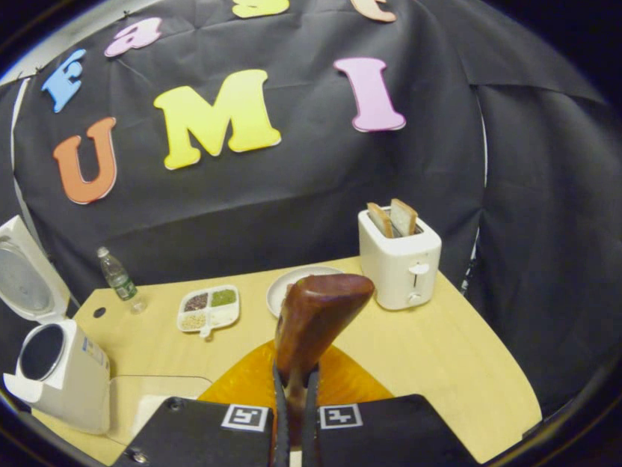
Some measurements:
Query: How far does the camera sit from the white toaster at (400, 264)? Reply in plain English.
Result: The depth at the white toaster at (400, 264) is 39.9 cm.
Query: how far apart the white toaster at (400, 264) and the plate at (278, 293)
Reply in plain English.
Result: The straight-line distance between the white toaster at (400, 264) and the plate at (278, 293) is 29.8 cm.
Query: What is the distance between the camera and the plate at (278, 293)? Reply in plain English.
Result: The plate at (278, 293) appears at a camera distance of 55.4 cm.
Query: Depth of the spot at pixel (199, 272) from the viewer? Reply in plain English.
Result: Looking through the camera, the spot at pixel (199, 272) is about 75.2 cm away.
Query: How far is the brown wooden spoon at (318, 312) from where the picture was taken? Reply in plain English.
Result: In camera coordinates, the brown wooden spoon at (318, 312) has a depth of 7.5 cm.
Query: Between the spot at pixel (324, 108) and the brown wooden spoon at (318, 312), how far is it? Reply in plain English.
Result: The estimated distance from the spot at pixel (324, 108) to the brown wooden spoon at (318, 312) is 71.7 cm.
Query: What's the spatial distance between the spot at pixel (478, 342) and the spot at pixel (395, 383)? Reply in plain English.
Result: From the spot at pixel (478, 342) to the spot at pixel (395, 383) it is 18.6 cm.
Query: distance camera the spot at pixel (136, 168)
Reply in plain English.
Result: The spot at pixel (136, 168) lies at roughly 59.2 cm from the camera.
